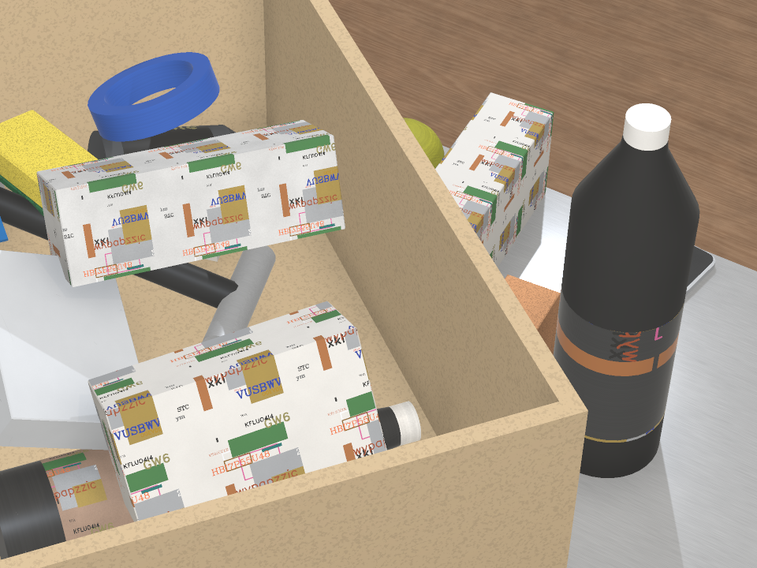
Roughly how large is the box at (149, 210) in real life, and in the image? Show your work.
Actual size ≈ 21.1 cm
Opposite edges: (47, 230), (338, 174)
Apparent size = √((338 - 47)² + (230 - 174)²) = 296 px
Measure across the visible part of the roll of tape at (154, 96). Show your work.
Actual size ≈ 10.2 cm
Opposite edges: (93, 121), (214, 73)
Apparent size = √((214 - 93)² + (121 - 73)²) = 130 px
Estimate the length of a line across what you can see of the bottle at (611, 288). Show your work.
Actual size ≈ 8.6 cm
Opposite edges: (561, 282), (684, 298)
Apparent size = √((684 - 561)² + (298 - 282)²) = 124 px
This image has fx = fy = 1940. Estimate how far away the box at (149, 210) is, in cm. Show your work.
Depth = focal length · actual size / apparent size = 1940 · 21.1 / 296 = 138.3 cm
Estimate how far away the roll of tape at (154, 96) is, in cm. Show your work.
Depth = focal length · actual size / apparent size = 1940 · 10.2 / 130 = 152.2 cm
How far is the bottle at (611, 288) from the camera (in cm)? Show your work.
Depth = focal length · actual size / apparent size = 1940 · 8.6 / 124 = 134.5 cm
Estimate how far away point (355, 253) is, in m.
1.576
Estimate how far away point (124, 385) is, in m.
1.276
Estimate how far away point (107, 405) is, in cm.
124.8
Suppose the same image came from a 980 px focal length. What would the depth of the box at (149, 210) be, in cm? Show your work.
Depth = focal length · actual size / apparent size = 980 · 21.1 / 296 = 69.9 cm
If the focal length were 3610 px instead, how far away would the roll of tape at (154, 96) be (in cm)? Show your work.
Depth = focal length · actual size / apparent size = 3610 · 10.2 / 130 = 283.2 cm
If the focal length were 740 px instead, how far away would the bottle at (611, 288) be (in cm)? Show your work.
Depth = focal length · actual size / apparent size = 740 · 8.6 / 124 = 51.3 cm
